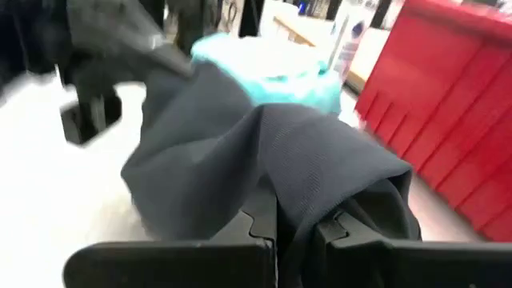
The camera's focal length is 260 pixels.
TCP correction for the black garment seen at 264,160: 0.8 centimetres left and 1.7 centimetres up
